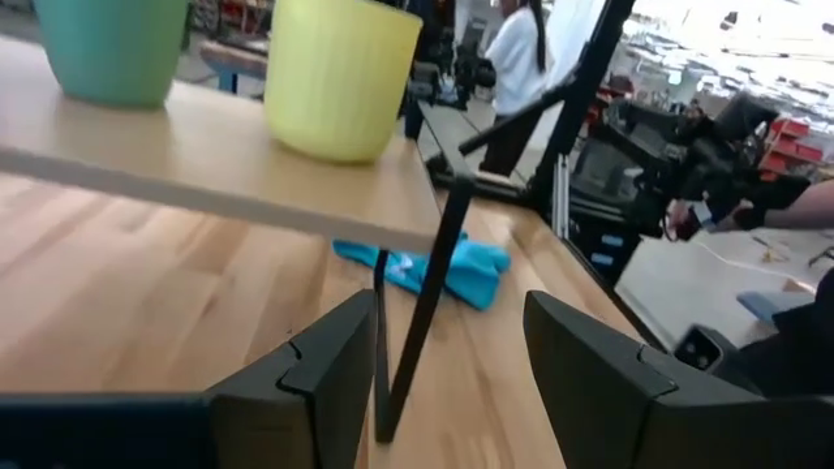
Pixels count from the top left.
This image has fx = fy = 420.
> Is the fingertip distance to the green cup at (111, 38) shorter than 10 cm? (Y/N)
N
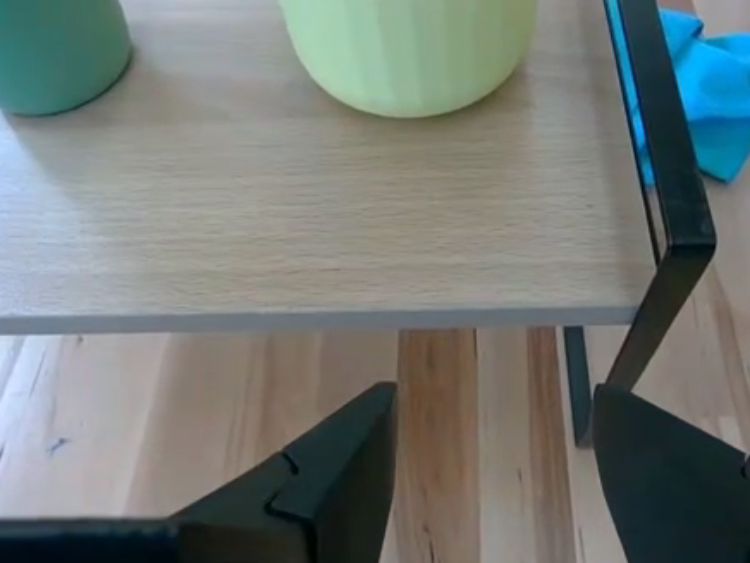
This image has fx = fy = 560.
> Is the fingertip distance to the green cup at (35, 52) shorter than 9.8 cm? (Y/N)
N
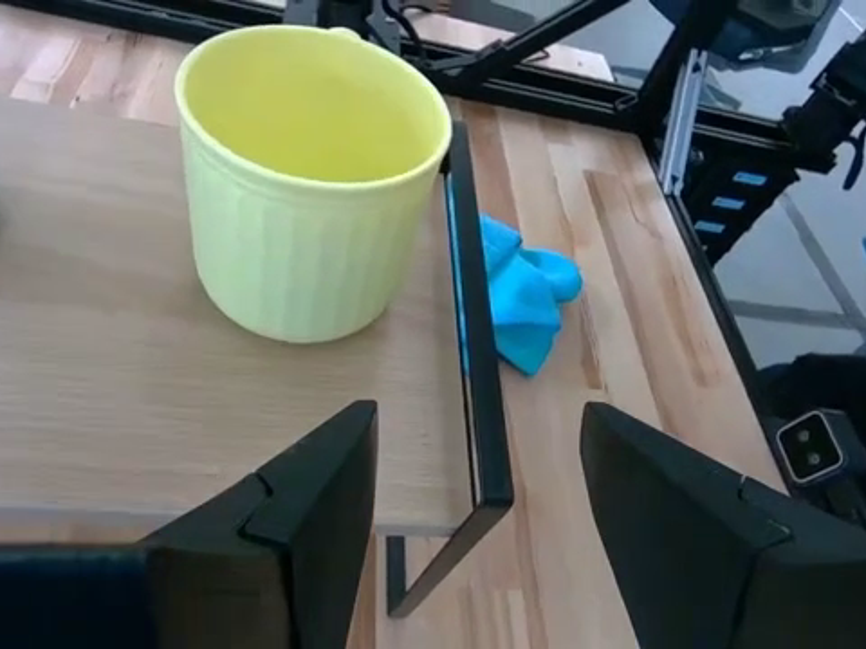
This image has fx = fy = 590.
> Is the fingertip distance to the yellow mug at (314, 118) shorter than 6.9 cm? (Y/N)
N
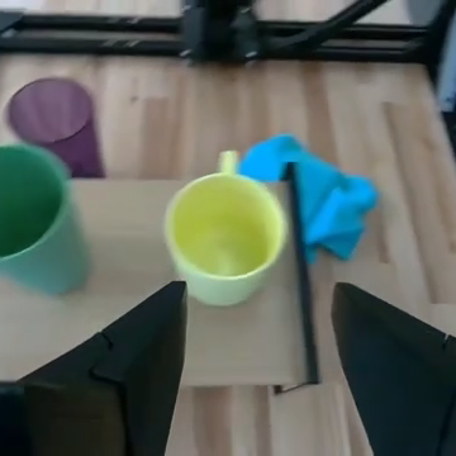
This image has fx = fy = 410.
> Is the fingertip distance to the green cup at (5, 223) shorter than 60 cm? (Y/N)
Y
